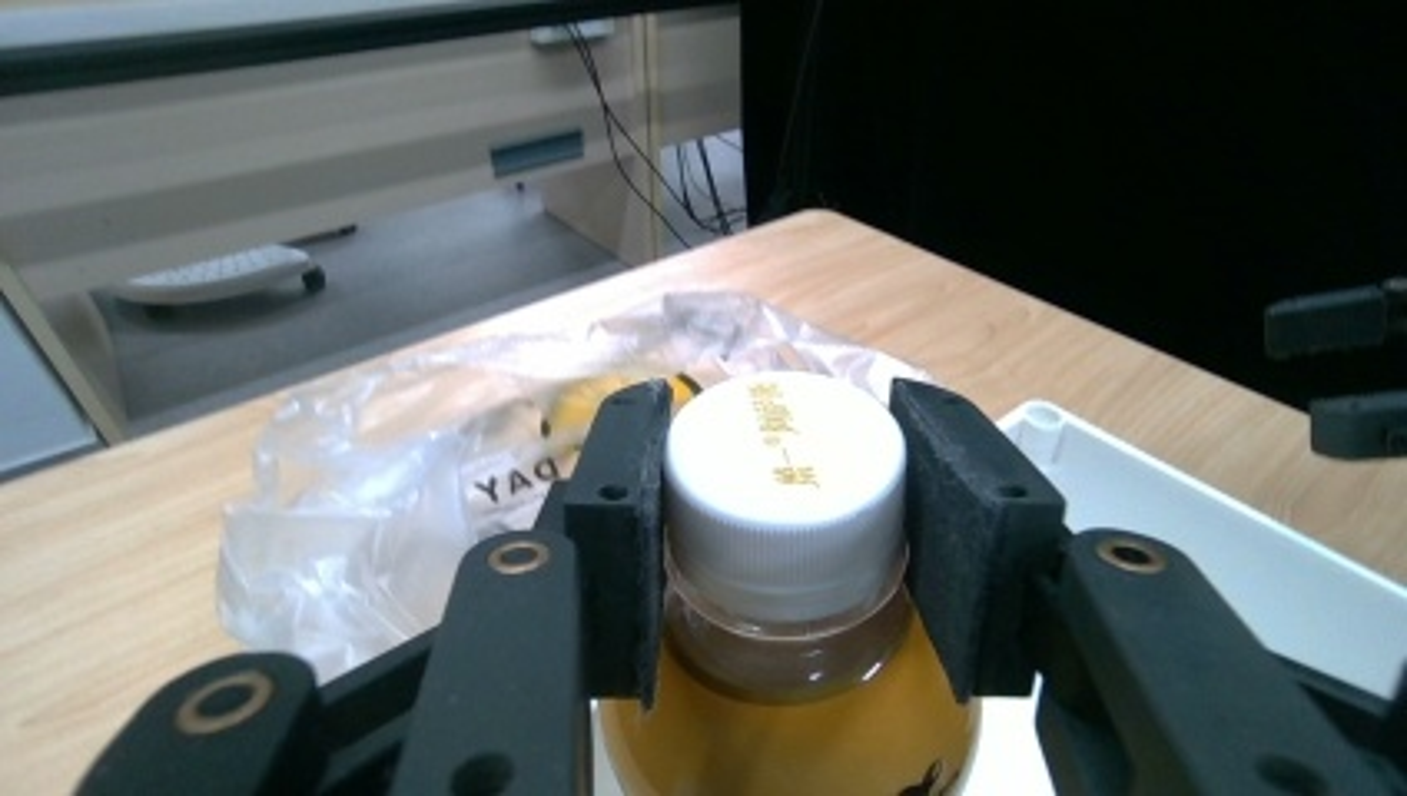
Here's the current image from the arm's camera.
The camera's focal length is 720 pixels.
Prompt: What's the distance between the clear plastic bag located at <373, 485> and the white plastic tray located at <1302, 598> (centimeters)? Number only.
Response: 36.3

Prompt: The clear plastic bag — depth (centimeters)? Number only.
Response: 29.5

